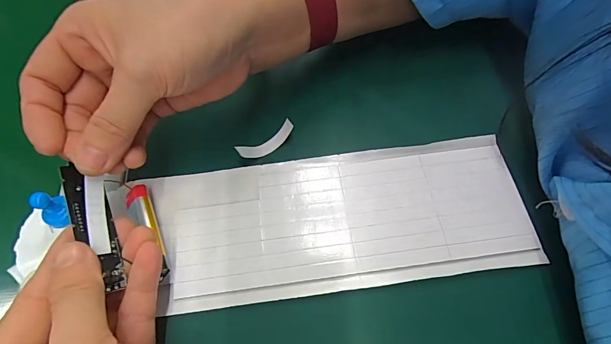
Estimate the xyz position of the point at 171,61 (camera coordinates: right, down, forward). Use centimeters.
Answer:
(-5.9, -4.9, 16.3)

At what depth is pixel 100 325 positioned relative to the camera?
13.5 cm

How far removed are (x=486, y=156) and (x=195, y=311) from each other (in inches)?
7.39

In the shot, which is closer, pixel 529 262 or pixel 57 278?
pixel 57 278

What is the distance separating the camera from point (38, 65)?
0.172 m

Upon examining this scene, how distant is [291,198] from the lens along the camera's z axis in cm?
21.1

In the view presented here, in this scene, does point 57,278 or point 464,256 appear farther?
point 464,256

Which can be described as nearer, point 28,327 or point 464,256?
point 28,327

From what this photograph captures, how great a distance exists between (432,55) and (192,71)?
174mm

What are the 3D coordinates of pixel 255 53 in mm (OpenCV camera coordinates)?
(-27, -65, 200)

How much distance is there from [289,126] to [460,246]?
0.119 meters

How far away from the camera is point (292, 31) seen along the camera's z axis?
8.04 inches

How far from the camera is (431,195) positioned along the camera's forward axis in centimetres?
21.0

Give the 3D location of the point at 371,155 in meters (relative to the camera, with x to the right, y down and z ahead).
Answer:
(0.040, -0.010, 0.223)

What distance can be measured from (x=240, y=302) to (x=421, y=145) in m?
0.138

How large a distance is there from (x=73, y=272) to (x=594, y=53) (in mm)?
240

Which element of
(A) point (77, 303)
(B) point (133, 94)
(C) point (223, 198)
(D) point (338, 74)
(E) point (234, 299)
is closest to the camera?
(A) point (77, 303)

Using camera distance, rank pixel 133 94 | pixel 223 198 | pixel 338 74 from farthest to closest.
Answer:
1. pixel 338 74
2. pixel 223 198
3. pixel 133 94

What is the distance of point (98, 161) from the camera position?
0.168 m

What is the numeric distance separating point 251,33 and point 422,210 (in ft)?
0.434

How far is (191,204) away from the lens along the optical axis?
21.3 cm

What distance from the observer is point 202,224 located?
0.207m

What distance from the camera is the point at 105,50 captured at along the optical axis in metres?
0.171
